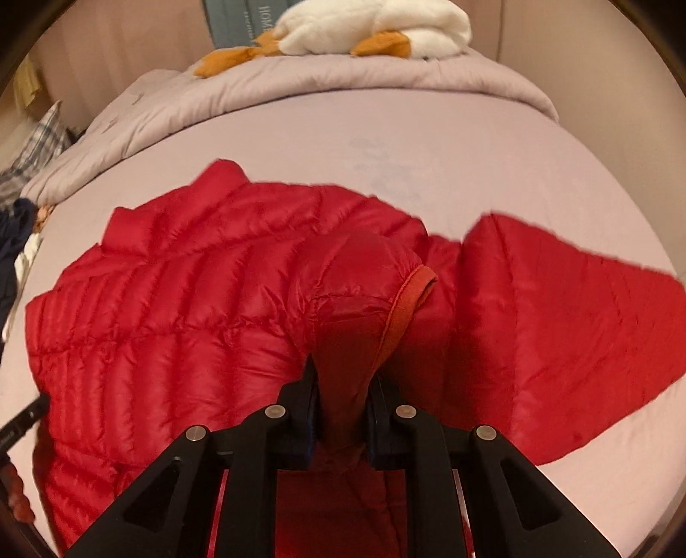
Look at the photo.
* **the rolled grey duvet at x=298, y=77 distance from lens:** 36.7 centimeters
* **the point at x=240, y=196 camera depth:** 17.8 centimeters
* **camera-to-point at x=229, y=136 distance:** 32.0 centimeters
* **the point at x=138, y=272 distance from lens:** 16.6 centimeters
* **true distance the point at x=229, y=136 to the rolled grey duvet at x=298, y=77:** 19.6 centimeters
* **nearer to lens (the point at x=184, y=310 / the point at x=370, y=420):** the point at x=370, y=420
